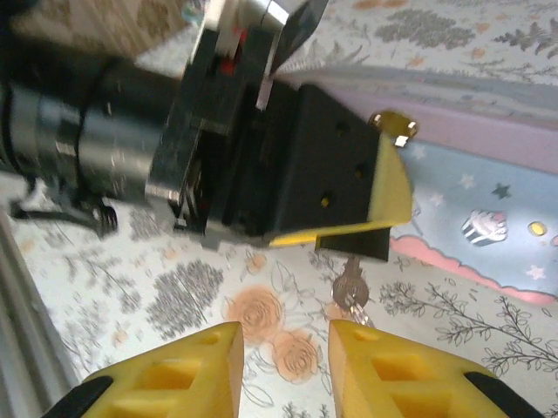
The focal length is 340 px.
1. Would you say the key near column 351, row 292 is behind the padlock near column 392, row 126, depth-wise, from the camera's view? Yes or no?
Yes
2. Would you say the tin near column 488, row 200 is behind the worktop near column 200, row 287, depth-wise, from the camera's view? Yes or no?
No
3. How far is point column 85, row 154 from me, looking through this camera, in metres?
0.112 m
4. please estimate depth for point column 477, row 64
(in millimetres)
352 mm
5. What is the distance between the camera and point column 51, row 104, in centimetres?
10.9 cm
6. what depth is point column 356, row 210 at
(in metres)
0.120 m
